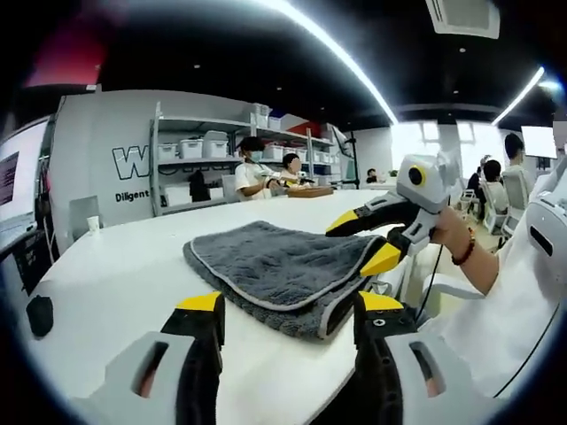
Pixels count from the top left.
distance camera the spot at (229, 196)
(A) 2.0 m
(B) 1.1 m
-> (A)
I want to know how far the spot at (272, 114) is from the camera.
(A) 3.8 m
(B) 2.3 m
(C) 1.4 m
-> (A)
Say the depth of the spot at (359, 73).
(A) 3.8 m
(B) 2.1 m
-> (B)
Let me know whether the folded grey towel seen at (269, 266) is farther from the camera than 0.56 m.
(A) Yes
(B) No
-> (B)
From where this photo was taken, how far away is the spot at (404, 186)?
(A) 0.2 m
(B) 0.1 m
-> (A)
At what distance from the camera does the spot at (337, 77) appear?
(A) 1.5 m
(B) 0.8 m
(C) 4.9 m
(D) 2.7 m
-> (D)
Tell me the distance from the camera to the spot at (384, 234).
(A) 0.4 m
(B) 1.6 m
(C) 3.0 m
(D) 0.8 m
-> (A)
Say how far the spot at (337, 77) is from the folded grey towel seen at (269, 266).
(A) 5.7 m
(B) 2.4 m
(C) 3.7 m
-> (C)
